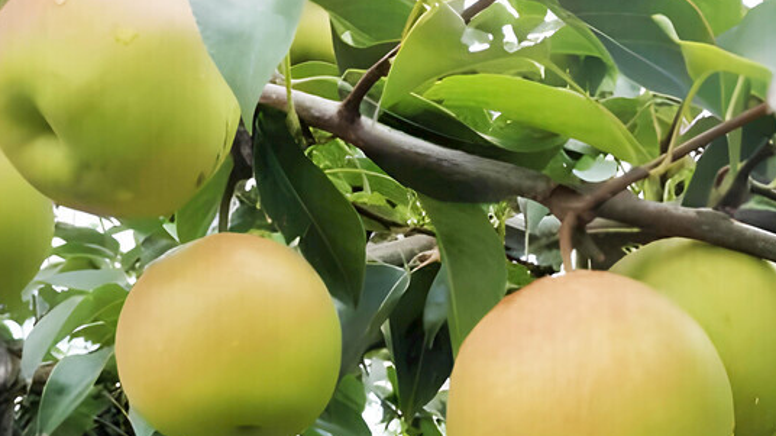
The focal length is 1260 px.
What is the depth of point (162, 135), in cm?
40.3
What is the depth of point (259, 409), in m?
0.44
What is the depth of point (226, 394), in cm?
43.2
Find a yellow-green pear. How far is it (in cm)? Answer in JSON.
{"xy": [587, 407], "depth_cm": 37.6}
